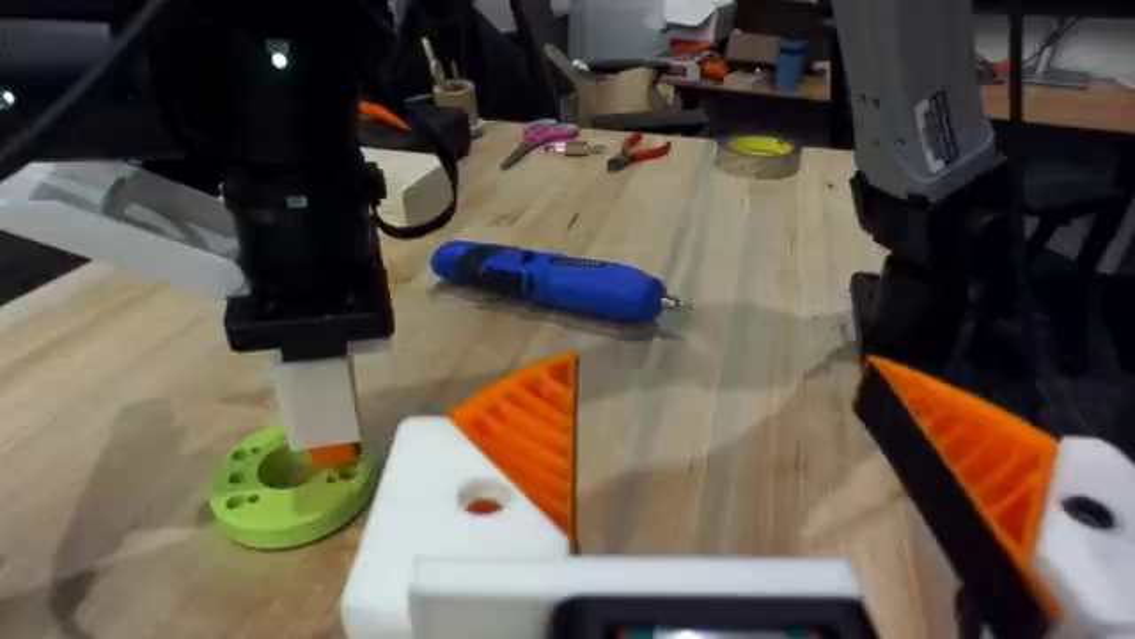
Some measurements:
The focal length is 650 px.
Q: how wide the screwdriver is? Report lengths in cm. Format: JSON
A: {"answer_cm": 4.3}
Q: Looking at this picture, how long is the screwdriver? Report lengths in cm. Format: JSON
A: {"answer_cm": 21.4}
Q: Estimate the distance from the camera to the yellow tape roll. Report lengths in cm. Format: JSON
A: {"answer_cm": 79.3}
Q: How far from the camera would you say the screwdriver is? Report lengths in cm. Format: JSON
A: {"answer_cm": 50.8}
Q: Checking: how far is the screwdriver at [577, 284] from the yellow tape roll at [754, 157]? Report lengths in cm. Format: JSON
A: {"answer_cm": 40.3}
